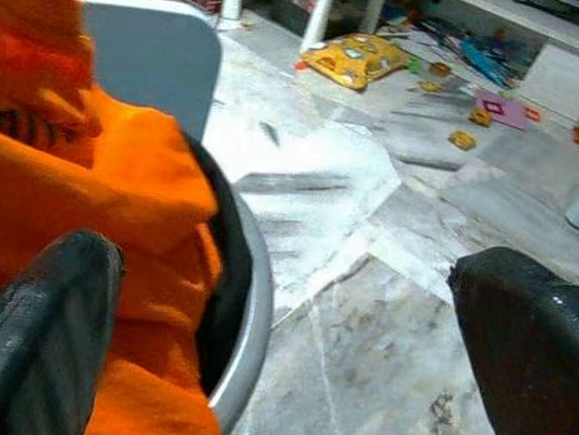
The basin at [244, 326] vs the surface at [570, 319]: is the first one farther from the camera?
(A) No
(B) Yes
B

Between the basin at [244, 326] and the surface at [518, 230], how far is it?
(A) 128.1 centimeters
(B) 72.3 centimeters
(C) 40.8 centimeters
A

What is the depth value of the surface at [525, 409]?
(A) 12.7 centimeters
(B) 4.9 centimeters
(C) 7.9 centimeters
C

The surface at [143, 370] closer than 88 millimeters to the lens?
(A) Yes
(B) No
B

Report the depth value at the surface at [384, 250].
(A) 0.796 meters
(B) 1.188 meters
B

